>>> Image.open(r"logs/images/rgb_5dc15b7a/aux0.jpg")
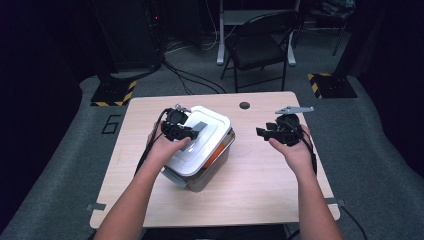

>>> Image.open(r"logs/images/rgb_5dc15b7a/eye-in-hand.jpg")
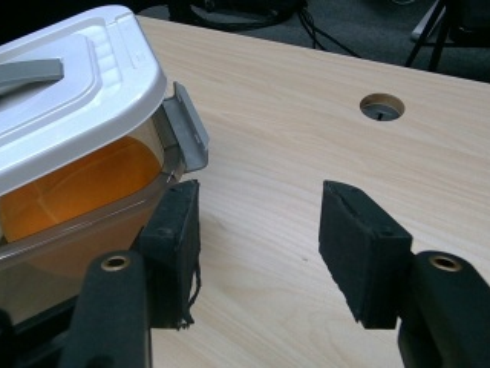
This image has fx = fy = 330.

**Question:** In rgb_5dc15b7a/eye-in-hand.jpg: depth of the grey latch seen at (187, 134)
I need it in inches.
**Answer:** 10.0 inches

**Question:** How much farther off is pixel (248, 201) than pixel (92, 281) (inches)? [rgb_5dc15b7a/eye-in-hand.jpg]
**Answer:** 10.8 inches

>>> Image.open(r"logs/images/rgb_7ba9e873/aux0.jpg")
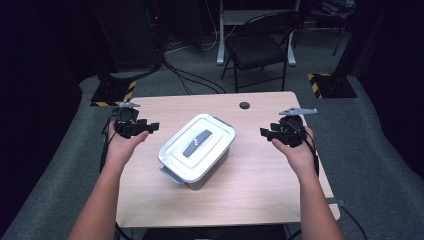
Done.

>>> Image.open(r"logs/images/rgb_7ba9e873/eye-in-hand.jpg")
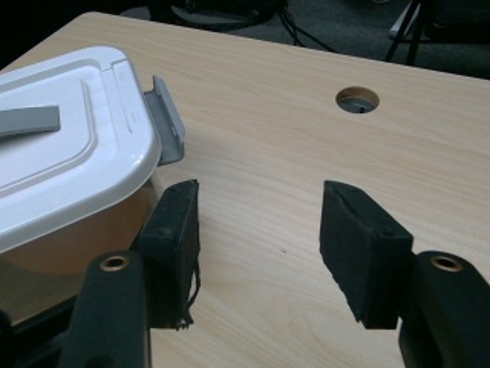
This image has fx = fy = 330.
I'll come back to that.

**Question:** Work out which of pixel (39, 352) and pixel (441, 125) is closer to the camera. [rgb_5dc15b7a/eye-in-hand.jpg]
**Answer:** pixel (39, 352)

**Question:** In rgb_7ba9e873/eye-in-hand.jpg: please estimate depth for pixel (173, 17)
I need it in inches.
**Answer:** 65.7 inches

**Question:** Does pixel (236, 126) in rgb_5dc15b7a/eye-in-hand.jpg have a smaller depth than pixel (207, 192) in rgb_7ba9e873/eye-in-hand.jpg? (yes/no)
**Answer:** no

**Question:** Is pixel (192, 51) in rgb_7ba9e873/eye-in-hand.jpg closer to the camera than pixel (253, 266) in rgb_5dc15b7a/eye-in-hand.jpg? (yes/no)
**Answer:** no

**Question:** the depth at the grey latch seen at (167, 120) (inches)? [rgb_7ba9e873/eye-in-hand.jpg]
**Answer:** 10.0 inches

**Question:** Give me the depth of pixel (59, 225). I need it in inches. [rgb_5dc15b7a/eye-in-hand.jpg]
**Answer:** 7.2 inches

